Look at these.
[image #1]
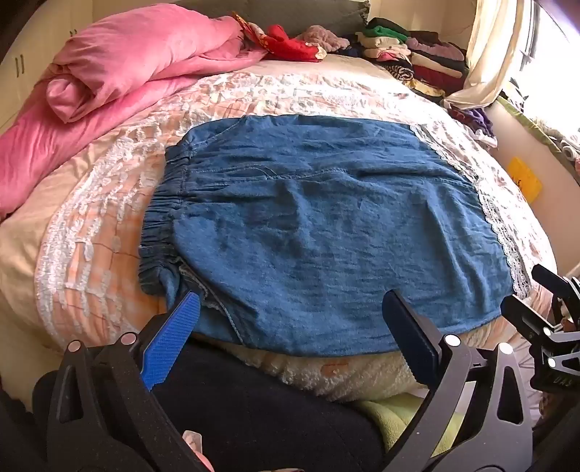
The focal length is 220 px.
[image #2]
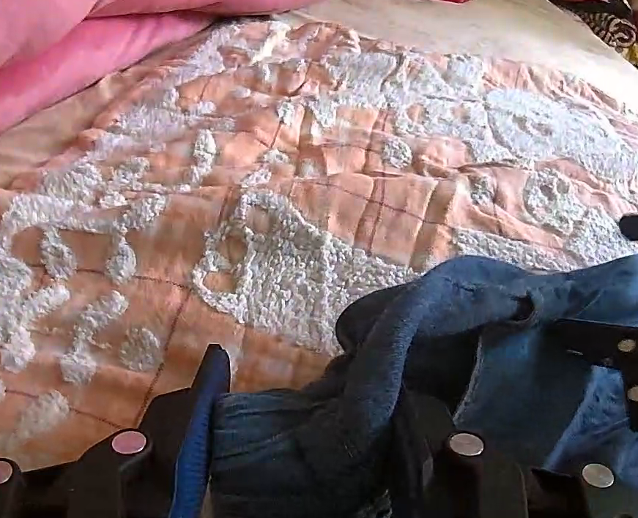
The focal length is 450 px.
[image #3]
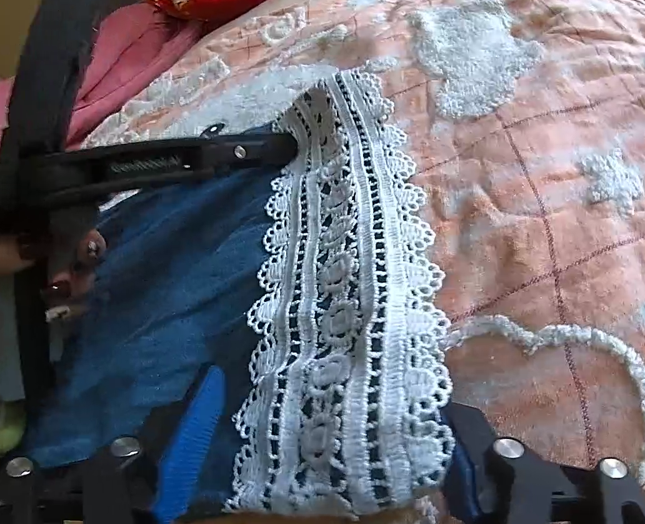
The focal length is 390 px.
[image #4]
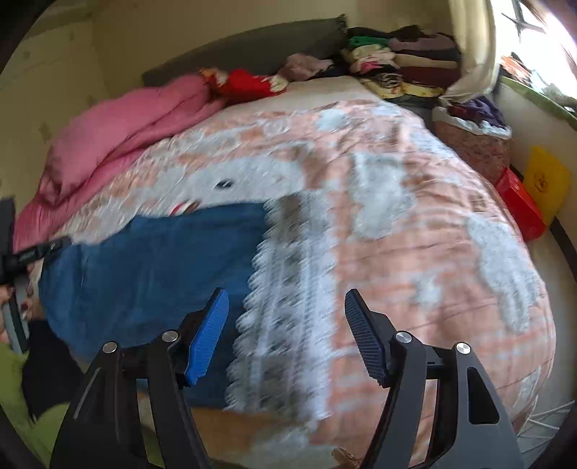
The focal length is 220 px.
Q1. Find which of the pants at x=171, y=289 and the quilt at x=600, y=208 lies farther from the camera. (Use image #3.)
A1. I think the pants.

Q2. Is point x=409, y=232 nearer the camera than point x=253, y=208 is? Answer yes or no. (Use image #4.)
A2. Yes

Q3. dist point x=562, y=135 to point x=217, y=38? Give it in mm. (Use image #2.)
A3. It comes to 370mm.

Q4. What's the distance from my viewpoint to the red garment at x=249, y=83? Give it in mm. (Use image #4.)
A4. Roughly 896mm from the viewpoint.

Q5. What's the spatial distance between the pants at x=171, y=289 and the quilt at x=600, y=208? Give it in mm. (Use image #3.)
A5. 190mm

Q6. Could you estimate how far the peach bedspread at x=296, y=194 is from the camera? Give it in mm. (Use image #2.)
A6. 230mm from the camera.

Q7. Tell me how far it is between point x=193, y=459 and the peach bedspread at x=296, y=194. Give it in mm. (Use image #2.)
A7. Close to 167mm.

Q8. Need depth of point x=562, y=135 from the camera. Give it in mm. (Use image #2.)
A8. That's 386mm.

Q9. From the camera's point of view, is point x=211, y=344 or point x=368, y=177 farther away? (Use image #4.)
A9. My answer is point x=368, y=177.

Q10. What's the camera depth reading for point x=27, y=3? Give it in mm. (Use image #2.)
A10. Maybe 189mm.

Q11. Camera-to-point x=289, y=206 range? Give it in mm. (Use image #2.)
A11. Around 225mm.

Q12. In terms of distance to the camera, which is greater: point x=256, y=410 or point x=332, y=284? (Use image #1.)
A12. Point x=332, y=284, it's more distant.

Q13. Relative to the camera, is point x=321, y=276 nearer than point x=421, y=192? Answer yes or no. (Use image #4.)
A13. Yes

